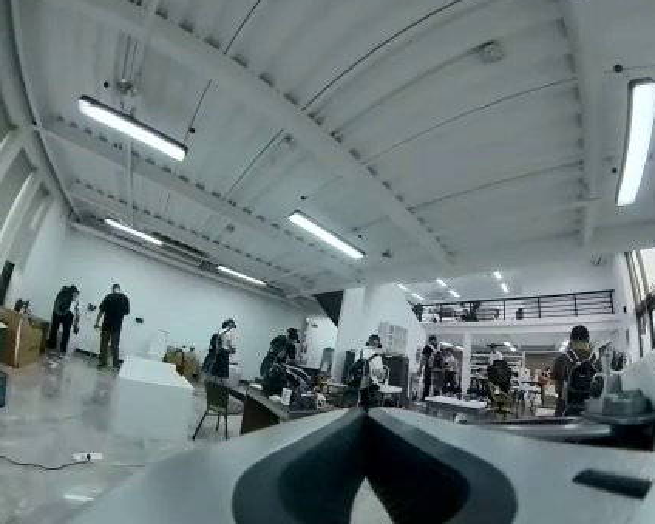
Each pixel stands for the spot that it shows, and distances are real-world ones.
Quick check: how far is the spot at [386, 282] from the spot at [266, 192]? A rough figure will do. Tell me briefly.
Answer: About 8 ft, straight-line.
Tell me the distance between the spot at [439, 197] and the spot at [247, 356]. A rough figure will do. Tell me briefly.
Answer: My estimate is 16 ft.
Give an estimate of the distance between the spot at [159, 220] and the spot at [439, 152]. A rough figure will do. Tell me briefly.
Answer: Around 15 ft.
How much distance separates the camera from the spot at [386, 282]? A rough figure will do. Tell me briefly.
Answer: Around 13 ft.
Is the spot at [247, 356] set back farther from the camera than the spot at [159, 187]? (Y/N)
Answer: Y
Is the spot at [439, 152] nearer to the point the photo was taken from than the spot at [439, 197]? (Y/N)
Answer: Y
